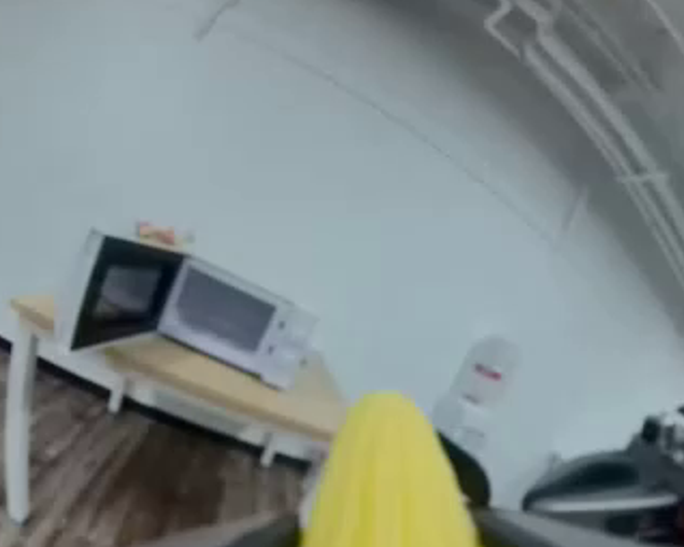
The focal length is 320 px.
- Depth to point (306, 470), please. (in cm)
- I'd estimate 173.9 centimeters.
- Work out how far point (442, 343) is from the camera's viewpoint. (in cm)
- I'd estimate 194.2 centimeters.
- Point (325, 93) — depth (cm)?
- Looks like 176.9 centimeters.
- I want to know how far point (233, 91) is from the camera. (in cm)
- Around 165.9 centimeters.
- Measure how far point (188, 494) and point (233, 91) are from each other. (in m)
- ~1.955 meters
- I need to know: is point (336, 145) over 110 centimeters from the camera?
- yes
